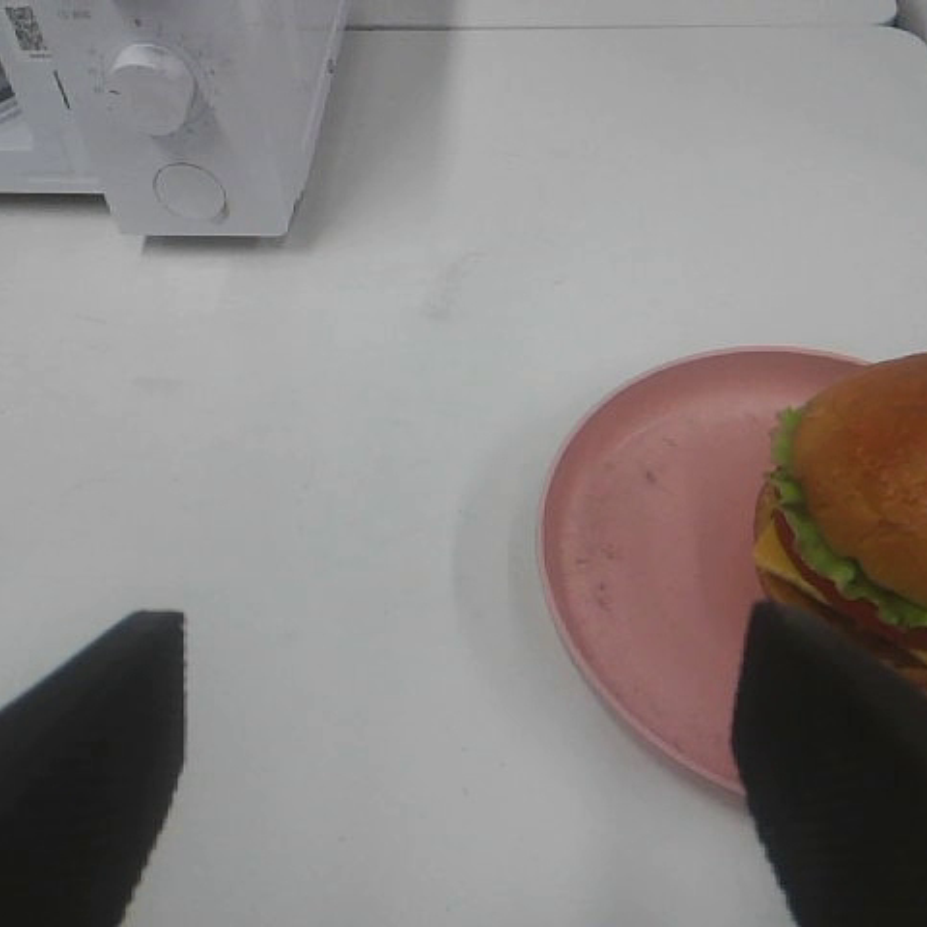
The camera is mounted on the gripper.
Cutting the photo along a vertical line between the round button at (x=188, y=192) and the burger, which half, left or right, would the burger end up in?
A: right
B: left

A

If some code reports x(the round button at (x=188, y=192)) < x(the burger) for this photo, which way across the image, left or right, does its x-axis run?
A: left
B: right

B

Which direction should the burger be pushed, away from the camera or toward the camera, so it ends up the same distance from the lens as the round button at (x=188, y=192)?
A: toward the camera
B: away from the camera

B

